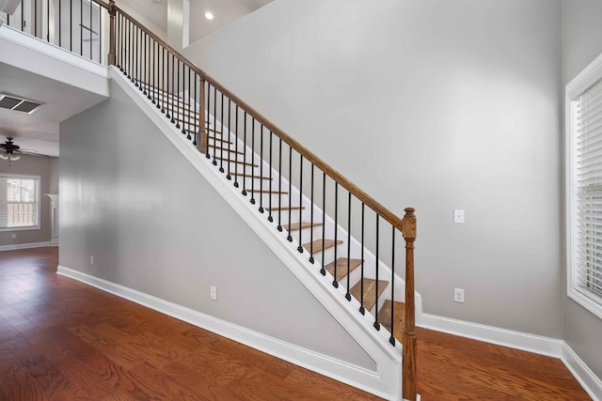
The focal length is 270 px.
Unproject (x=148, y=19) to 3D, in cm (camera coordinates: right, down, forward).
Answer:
(-326, -387, 571)

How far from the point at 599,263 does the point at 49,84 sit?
507 centimetres

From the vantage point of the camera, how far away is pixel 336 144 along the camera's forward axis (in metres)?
2.89

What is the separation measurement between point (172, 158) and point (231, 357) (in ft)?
6.26

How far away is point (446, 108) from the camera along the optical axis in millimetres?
2375

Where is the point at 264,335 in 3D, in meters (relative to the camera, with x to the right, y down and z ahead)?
(-0.29, 1.07, 2.11)

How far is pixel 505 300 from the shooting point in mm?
2195

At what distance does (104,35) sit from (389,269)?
6596mm

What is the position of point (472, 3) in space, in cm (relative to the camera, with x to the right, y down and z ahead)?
(146, -168, 228)

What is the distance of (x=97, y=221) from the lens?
3559 millimetres

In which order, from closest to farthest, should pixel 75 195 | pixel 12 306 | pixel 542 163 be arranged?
pixel 542 163, pixel 12 306, pixel 75 195

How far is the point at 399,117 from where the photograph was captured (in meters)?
2.56

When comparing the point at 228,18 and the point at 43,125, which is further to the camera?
the point at 228,18

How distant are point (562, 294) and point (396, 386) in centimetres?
153

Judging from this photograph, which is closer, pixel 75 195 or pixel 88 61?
pixel 88 61

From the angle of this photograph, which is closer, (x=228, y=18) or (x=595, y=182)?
(x=595, y=182)

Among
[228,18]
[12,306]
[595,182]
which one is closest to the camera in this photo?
[595,182]

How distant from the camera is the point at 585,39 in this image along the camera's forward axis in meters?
1.73

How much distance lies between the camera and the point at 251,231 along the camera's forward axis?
85.0 inches

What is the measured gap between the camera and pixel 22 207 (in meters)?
6.61

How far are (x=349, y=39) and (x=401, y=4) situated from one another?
0.55 meters

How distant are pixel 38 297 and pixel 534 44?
5599mm

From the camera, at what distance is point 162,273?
9.21 ft
